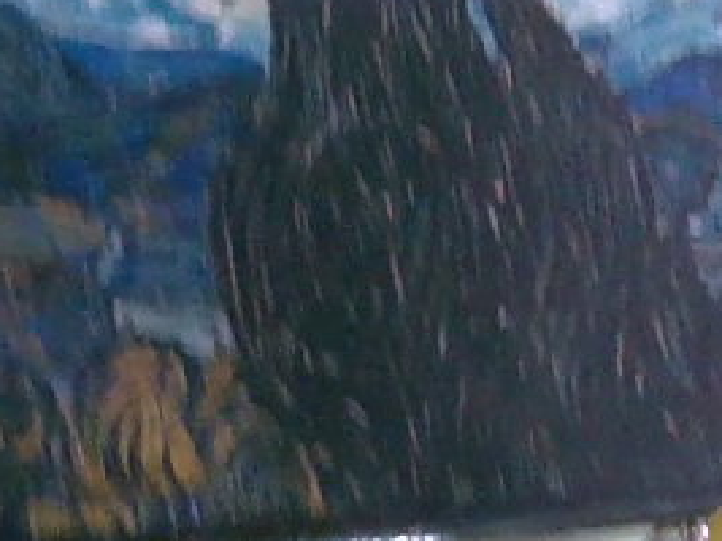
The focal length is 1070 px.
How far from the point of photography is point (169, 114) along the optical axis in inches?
4.18

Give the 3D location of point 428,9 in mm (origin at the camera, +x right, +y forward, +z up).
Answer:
(8, 127, 31)

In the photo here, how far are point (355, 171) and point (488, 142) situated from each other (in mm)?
19

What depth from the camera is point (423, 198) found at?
12.2 cm

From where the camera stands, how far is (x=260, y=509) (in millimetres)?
105

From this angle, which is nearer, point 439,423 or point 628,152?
point 439,423

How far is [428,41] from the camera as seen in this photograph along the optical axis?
0.126 meters

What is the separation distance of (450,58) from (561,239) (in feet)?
0.083

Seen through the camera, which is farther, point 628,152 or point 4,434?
point 628,152

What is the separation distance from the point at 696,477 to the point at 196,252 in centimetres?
6.9

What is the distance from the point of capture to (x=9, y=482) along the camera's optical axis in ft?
0.302

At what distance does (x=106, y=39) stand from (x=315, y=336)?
3.7 cm

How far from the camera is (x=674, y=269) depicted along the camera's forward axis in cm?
14.2

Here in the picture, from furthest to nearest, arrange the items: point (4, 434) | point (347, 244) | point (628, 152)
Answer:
point (628, 152) → point (347, 244) → point (4, 434)

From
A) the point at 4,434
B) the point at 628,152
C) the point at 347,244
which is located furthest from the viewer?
the point at 628,152

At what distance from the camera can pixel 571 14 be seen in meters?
0.140

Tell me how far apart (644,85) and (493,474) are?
5.7 centimetres

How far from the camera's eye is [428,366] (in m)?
0.118

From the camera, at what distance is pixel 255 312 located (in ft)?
0.354

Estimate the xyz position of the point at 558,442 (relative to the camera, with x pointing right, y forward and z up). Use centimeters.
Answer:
(2.1, 12.7, -1.9)

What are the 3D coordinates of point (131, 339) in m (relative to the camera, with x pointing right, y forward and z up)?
(-0.022, 0.100, -0.007)

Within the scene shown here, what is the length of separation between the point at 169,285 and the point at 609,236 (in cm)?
5.9
